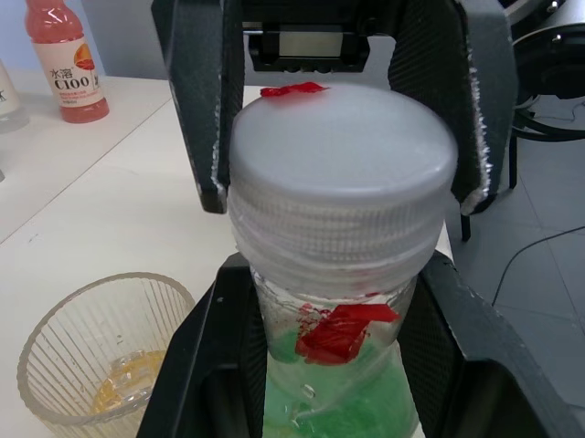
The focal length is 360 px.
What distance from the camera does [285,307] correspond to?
0.203 feet

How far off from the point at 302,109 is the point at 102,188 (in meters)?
0.386

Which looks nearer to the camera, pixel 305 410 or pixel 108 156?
pixel 305 410

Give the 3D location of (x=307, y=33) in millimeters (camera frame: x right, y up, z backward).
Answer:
(5, 56, -108)

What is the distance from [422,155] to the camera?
0.053m

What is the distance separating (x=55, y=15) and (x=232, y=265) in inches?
20.89

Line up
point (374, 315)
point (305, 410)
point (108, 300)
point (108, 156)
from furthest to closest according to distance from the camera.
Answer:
point (108, 156), point (108, 300), point (305, 410), point (374, 315)

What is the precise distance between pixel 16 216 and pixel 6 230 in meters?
0.020

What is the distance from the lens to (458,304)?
62mm

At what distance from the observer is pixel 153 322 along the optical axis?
0.190 m

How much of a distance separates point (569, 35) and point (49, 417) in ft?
1.025

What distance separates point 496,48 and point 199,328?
0.228 ft

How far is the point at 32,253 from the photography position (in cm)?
31.4

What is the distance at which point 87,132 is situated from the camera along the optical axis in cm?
48.0

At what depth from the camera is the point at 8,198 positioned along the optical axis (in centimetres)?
37.2

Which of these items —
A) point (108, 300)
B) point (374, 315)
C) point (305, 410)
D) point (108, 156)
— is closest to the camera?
point (374, 315)

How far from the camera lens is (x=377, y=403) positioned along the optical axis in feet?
0.283

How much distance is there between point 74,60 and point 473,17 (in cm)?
54.0

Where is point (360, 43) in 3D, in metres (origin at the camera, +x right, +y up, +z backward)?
(0.021, 0.054, -0.110)

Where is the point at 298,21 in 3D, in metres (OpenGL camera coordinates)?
(0.002, 0.057, -0.103)

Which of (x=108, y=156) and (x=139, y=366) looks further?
(x=108, y=156)

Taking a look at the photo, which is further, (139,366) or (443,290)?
(139,366)

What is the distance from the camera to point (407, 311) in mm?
70
